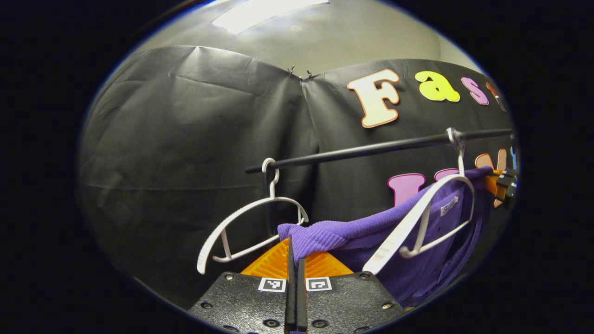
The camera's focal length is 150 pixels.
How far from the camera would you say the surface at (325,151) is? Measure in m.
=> From where the picture was taken, the surface at (325,151) is about 0.650 m away.
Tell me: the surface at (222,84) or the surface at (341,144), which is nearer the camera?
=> The nearer to the camera, of the surface at (222,84) and the surface at (341,144), is the surface at (222,84).
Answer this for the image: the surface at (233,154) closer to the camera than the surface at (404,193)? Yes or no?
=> yes
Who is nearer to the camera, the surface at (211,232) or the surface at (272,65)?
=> Between the surface at (211,232) and the surface at (272,65), the one that comes first in depth is the surface at (211,232).
